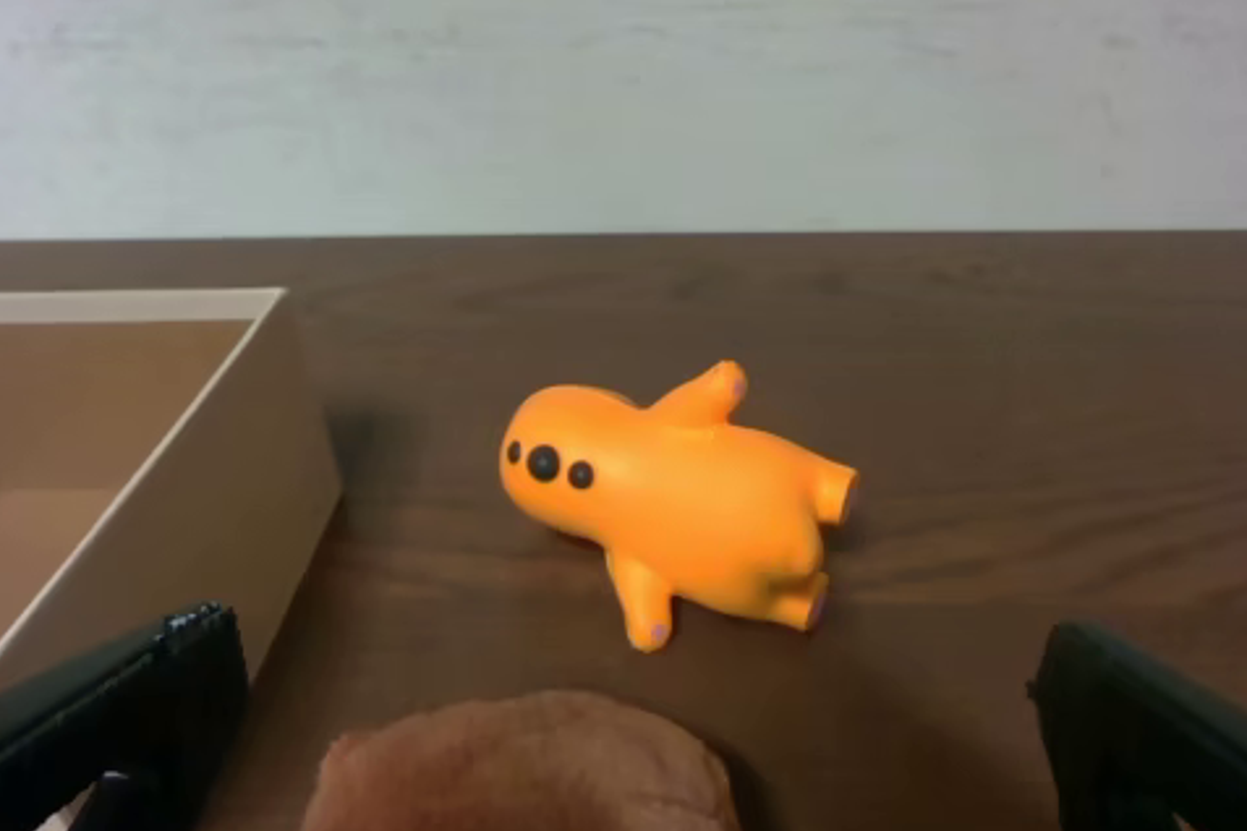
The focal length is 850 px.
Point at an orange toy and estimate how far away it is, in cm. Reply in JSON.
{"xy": [701, 500], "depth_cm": 28.8}
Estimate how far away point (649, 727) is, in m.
0.199
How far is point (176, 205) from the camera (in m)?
0.620
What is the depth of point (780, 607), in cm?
29.4
